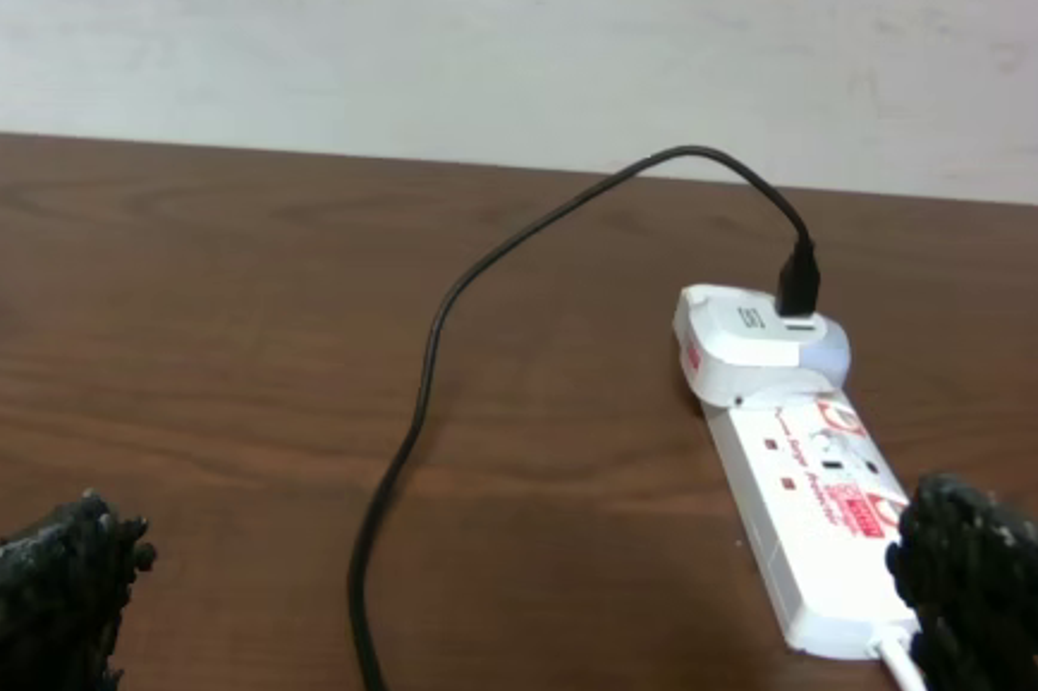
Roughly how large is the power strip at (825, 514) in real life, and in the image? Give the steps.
Physical size: about 15.6 cm
Edges: (740, 289), (879, 656)
Size in the image = sqrt((879 - 740)^2 + (656 - 289)^2) = 392 px
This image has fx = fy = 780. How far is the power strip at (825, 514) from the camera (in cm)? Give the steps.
Depth = focal length * physical size / size in the image = 780 * 15.6 / 392 = 31.0 cm
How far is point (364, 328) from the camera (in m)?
0.415
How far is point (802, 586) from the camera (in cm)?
26.3
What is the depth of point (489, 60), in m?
0.575
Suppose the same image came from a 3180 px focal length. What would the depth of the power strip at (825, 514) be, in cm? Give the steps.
Depth = focal length * physical size / size in the image = 3180 * 15.6 / 392 = 126.6 cm
